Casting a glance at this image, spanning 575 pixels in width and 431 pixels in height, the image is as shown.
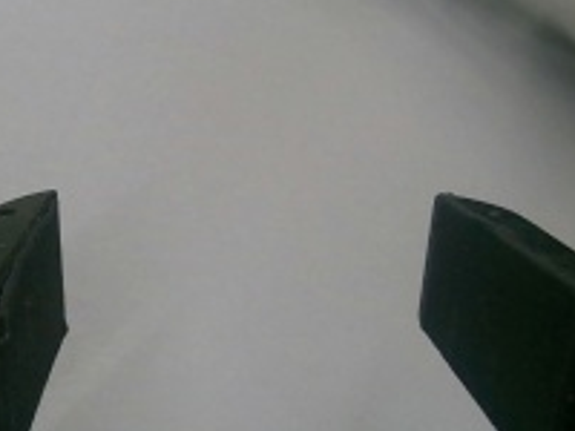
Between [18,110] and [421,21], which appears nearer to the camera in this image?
[18,110]

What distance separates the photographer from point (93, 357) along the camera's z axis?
6.41 inches

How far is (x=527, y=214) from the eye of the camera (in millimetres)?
300

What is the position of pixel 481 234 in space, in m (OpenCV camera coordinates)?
(0.028, 0.003, 0.099)

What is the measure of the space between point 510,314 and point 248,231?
0.432ft

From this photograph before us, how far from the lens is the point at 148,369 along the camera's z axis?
16.9cm

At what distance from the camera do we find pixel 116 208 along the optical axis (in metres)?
0.193

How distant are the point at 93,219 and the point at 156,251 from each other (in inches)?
0.87

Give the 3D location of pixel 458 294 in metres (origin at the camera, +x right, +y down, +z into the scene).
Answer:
(0.026, 0.013, 0.104)

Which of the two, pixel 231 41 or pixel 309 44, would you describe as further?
pixel 309 44

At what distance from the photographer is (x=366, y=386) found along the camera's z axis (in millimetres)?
203

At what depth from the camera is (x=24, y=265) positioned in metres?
0.082

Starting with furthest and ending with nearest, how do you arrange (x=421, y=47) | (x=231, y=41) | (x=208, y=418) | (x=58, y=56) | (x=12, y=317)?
(x=421, y=47)
(x=231, y=41)
(x=58, y=56)
(x=208, y=418)
(x=12, y=317)

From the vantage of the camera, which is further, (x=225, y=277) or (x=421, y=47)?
(x=421, y=47)

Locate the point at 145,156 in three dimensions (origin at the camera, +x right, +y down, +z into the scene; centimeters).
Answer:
(-4.9, -2.0, 21.1)

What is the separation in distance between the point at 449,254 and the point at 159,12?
0.628ft

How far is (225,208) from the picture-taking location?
0.709ft

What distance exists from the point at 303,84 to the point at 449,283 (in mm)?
183

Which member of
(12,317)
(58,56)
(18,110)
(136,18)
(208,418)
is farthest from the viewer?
(136,18)

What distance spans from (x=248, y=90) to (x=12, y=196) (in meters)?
0.112

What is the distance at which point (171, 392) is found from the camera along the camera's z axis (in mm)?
169

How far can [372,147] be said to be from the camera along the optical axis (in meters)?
0.274

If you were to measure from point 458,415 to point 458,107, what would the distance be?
163 mm
